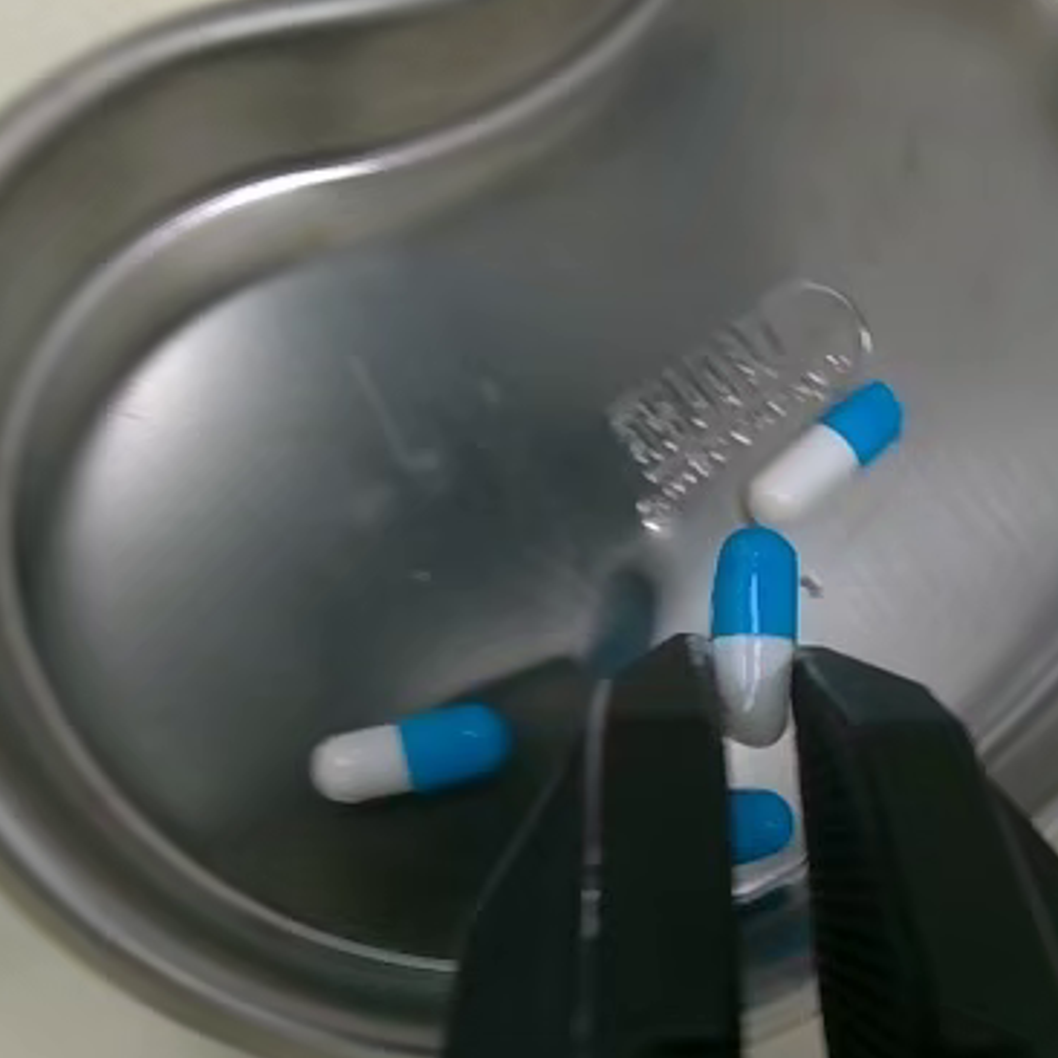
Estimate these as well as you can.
For a grab at the centre of this view, which way would the grab be too far relative to the small blue-and-white capsule at (755, 579), right or left?
left
Suppose a toy car drives from the small blue-and-white capsule at (755, 579) straight to the photo's right side. Does it have to cross the middle of the photo?
no
